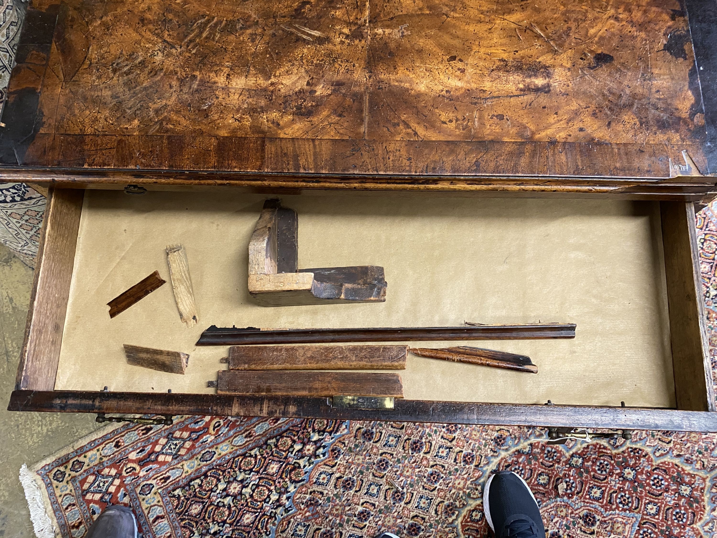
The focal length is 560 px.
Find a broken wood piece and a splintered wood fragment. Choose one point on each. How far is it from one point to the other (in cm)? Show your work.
Broken wood piece: pixel (380, 335), depth: about 76.3 cm
Splintered wood fragment: pixel (308, 383), depth: about 73.2 cm
Offset in the image plane: about 11.1 cm
Depth offset = 76.3 - 73.2 = 3.1 cm
Distance = sqrt(offset in the image plane^2 + depth offset^2) = sqrt(11.1^2 + 3.1^2) = 11.5 cm
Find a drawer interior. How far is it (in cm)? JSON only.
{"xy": [421, 291], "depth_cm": 78.8}
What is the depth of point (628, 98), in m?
0.681
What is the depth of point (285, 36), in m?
0.703
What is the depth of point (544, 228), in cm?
80.1
